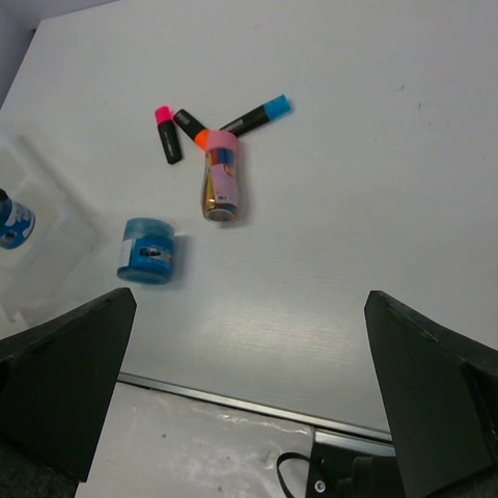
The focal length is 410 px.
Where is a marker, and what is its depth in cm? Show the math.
Position in the image: (273, 109)
Opposite edges: (229, 131), (289, 102)
Size in the image = sqrt((289 - 229)^2 + (131 - 102)^2) = 67 px
True size ≈ 9.1 cm
Distance from the camera = focal length * true size / size in the image = 410 * 9.1 / 67 = 55.7 cm
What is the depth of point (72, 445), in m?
0.104
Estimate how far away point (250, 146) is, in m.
0.563
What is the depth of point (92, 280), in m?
0.585
